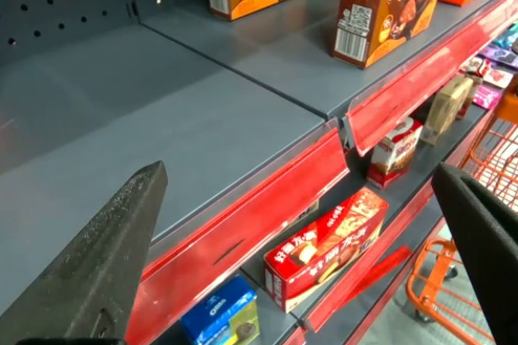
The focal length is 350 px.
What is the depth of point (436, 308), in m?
1.039
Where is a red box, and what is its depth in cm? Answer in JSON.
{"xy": [310, 257], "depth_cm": 55.2}
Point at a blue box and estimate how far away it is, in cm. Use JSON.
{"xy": [220, 323], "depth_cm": 45.9}
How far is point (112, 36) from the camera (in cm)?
36.6
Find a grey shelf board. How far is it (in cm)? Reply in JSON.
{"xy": [271, 45], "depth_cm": 34.7}
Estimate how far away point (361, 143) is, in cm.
29.4
